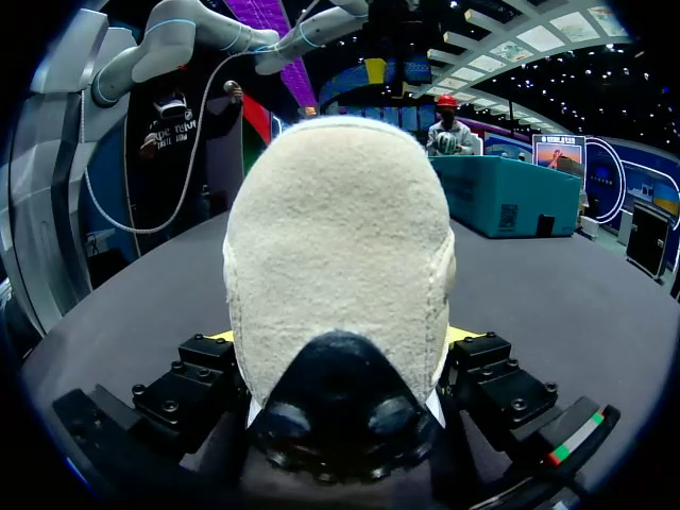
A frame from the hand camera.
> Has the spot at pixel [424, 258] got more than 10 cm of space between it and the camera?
No
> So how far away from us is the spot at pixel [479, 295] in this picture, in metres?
Somewhere near 0.181 m.
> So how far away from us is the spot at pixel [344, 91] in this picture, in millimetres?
The depth is 4801 mm.
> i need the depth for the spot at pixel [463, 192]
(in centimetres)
It's 41.2 cm away.
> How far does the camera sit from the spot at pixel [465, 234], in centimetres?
Looks like 35.5 cm.
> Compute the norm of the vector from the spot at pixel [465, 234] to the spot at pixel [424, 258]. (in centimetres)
36.2 cm
